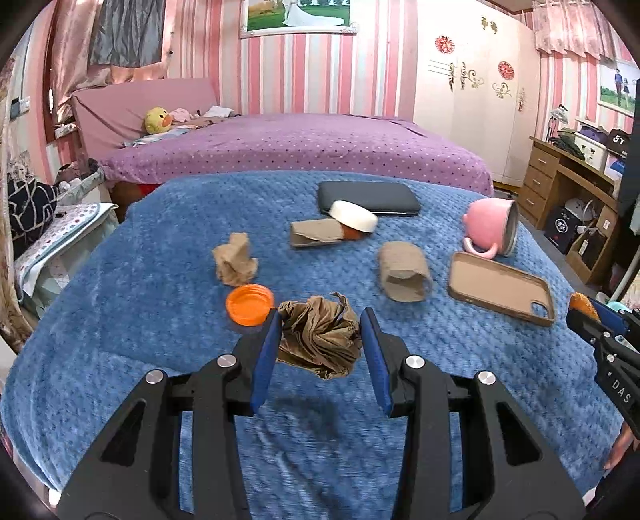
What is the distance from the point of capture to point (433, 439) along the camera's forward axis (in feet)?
0.140

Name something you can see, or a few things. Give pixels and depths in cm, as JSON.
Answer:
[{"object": "crumpled brown paper wad", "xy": [317, 338], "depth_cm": 11.2}, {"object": "orange cap", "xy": [249, 304], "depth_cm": 20.8}, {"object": "cardboard tube", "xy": [404, 272], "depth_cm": 20.2}, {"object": "blue-covered tabletop", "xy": [159, 240], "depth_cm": 27.9}, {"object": "torn cardboard scrap", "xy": [235, 260], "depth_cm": 20.9}]

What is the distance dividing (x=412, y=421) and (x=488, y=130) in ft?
9.297

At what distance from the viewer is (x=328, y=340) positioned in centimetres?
11.3

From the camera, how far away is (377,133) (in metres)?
1.074

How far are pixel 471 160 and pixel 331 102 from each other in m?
2.104

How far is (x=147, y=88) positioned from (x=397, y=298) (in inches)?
90.14

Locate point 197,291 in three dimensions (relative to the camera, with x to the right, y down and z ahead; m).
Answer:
(-0.121, 0.036, 0.220)

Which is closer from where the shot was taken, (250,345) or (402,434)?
(250,345)

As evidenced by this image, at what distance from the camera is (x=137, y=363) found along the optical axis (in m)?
0.138

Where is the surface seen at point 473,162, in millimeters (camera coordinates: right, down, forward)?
(683, -412, 894)

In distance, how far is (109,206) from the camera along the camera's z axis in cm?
51.1

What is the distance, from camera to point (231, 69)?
220.0 centimetres

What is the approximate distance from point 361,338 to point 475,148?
2726mm

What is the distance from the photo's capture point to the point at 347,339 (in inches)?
4.56

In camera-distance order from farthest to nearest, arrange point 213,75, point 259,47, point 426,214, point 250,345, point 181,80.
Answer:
point 213,75
point 259,47
point 181,80
point 426,214
point 250,345

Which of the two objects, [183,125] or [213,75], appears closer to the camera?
[183,125]

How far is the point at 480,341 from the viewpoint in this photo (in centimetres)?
17.7
